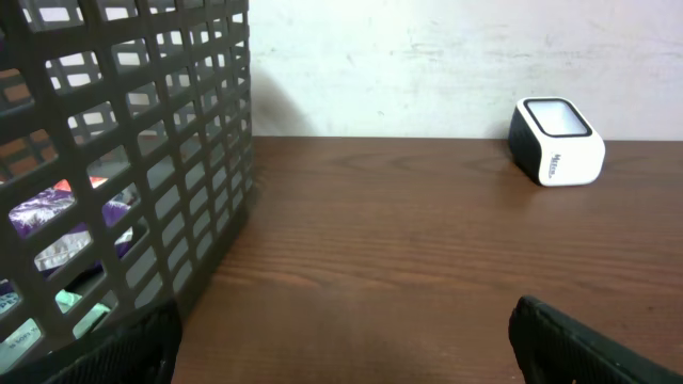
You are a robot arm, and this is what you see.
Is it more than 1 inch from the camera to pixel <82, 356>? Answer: Yes.
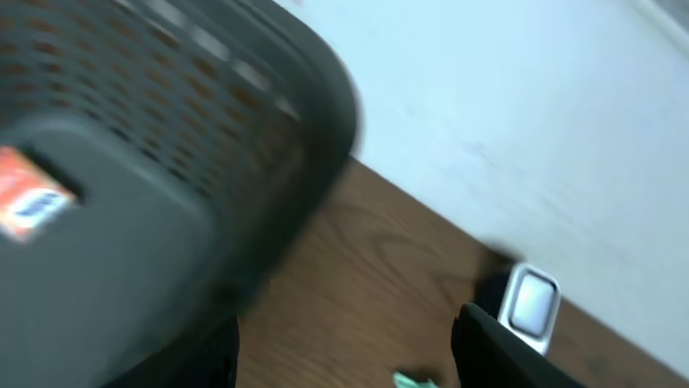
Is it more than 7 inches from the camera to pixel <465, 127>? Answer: Yes.
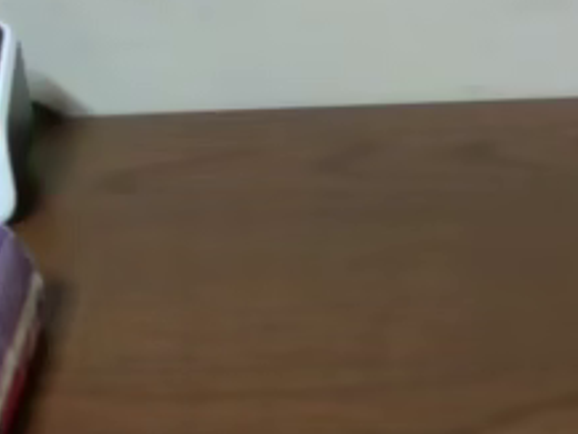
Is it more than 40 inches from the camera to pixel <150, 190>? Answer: No.
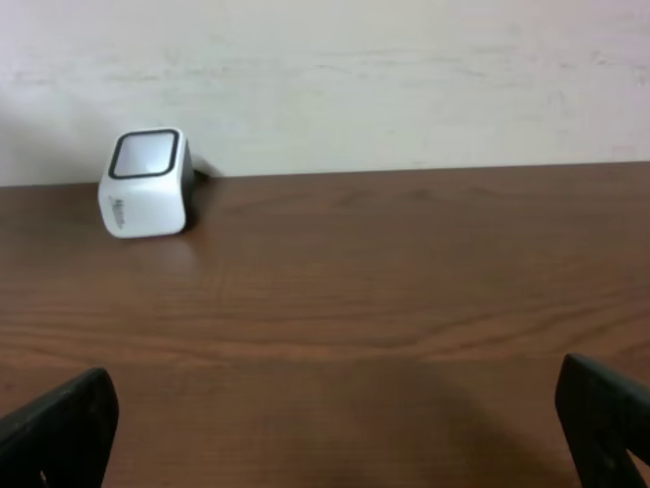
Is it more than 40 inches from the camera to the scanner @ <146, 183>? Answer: No.
